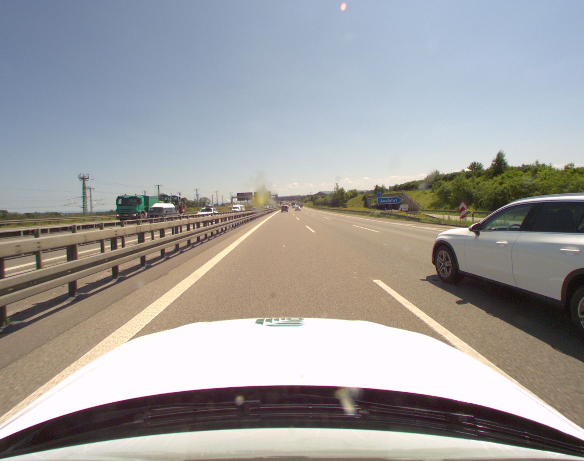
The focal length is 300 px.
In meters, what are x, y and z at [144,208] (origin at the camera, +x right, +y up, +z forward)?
(-17.49, 2.57, 34.07)

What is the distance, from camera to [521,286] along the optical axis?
167 inches

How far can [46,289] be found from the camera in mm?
3980

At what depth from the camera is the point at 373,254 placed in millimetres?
9518

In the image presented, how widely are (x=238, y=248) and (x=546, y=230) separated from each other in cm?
876

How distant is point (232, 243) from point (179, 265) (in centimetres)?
480

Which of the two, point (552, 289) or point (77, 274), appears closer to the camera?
point (552, 289)

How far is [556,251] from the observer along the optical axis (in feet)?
12.1

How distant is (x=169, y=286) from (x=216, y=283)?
886 millimetres

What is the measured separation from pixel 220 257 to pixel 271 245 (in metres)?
3.11

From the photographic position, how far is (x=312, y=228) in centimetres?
2013

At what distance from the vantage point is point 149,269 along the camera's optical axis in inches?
288

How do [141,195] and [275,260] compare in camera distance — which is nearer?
[275,260]

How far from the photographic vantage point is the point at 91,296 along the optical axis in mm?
5108

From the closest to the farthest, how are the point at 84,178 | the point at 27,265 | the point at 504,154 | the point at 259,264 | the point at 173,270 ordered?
the point at 173,270 → the point at 259,264 → the point at 27,265 → the point at 504,154 → the point at 84,178

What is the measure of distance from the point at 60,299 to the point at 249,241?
27.8ft

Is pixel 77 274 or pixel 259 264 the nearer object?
pixel 77 274

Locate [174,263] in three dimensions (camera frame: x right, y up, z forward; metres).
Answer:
(-3.26, -0.88, 8.11)

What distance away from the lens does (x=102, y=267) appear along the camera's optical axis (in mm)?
5202

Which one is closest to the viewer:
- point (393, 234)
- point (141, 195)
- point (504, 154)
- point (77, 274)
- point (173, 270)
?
point (77, 274)

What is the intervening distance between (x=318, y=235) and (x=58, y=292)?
12.0m

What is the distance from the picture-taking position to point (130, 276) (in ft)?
21.7

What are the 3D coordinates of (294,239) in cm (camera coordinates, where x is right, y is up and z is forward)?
(5, -39, 1383)
